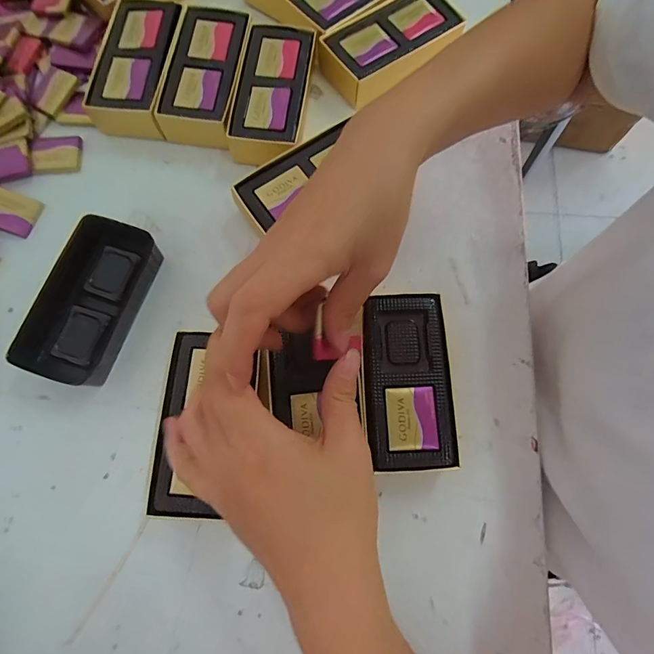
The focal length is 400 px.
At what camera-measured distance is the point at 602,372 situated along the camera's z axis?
0.24 metres

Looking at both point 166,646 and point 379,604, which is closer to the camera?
point 379,604

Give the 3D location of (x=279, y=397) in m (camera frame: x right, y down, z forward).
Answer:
(-0.030, 0.045, 0.257)

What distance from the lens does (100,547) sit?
0.850ft

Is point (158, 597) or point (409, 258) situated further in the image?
point (409, 258)

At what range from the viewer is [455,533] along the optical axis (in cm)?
26.6

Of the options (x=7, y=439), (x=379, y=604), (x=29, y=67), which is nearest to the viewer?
(x=379, y=604)

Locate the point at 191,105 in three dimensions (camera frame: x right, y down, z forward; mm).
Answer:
(-106, -173, 315)

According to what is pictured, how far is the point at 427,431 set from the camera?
25.3 centimetres

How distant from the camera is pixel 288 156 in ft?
1.00

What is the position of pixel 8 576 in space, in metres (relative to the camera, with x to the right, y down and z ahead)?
(-0.201, 0.157, 0.255)

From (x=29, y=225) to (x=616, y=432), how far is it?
42.5 cm

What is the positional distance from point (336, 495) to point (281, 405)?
89mm

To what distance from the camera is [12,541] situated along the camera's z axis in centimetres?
26.0

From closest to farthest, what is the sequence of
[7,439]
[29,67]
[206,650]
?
[206,650], [7,439], [29,67]

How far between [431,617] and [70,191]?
404mm

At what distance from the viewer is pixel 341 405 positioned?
0.20 metres

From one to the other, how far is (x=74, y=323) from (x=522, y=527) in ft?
1.09

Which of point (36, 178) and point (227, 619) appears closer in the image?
point (227, 619)

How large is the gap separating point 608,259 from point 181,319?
0.30 metres

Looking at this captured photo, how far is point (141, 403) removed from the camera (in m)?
0.29

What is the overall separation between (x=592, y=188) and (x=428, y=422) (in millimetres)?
1204

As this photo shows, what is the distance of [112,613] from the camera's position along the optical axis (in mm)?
251
